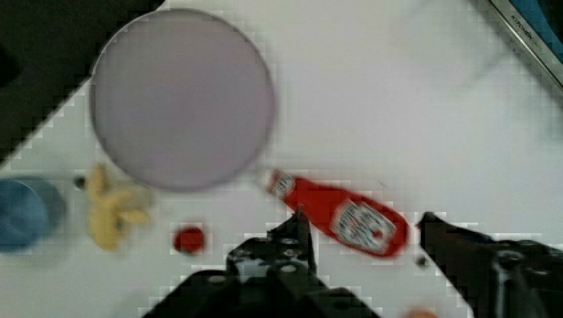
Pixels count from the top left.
- Planning a pinch grasp on the Ketchup at (360, 221): how wide is it?
- 64 mm
- What is the maximum extent of the Ketchup at (360, 221)?
- 203 mm
